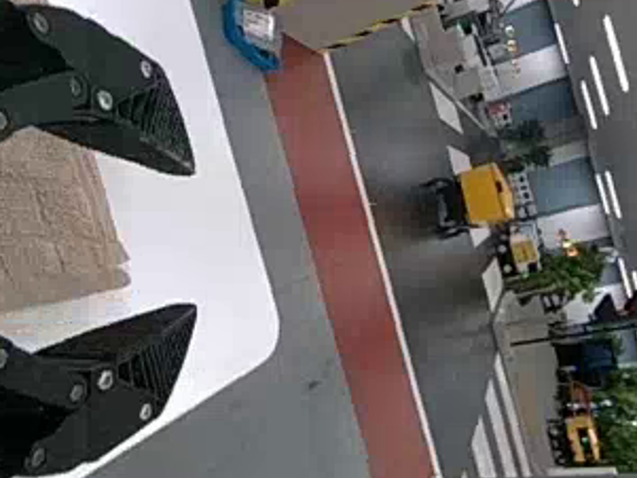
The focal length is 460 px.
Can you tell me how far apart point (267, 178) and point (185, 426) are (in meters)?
1.056

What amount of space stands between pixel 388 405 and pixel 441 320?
151.1 cm

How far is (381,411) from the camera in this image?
245.1 centimetres

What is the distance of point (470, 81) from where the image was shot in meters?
7.754

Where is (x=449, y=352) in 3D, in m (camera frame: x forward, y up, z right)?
(3.901, -0.983, 1.141)

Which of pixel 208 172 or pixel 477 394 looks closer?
pixel 208 172

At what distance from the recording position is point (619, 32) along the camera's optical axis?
6523mm

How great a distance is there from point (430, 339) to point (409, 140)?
201.4 cm

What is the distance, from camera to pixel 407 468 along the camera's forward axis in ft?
8.414

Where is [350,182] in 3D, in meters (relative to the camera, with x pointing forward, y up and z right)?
(2.876, 0.351, 0.204)

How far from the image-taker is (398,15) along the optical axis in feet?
8.444

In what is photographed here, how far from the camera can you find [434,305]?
3.833m

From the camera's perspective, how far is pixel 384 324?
2770 millimetres

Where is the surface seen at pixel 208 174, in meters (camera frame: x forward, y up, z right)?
(0.402, 0.055, -0.093)

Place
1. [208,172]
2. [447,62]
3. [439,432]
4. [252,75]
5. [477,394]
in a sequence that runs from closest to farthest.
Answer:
[208,172] < [252,75] < [439,432] < [477,394] < [447,62]

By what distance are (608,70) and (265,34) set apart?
323.62 inches

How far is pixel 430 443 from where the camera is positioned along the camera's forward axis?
2.961 metres

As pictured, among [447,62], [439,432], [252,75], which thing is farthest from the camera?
[447,62]

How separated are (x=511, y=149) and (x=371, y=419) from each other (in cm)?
1275.9

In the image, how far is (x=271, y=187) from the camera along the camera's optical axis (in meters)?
2.039

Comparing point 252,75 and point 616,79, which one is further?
point 616,79

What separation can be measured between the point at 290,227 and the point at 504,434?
4.131 metres

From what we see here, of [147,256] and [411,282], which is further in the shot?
[411,282]
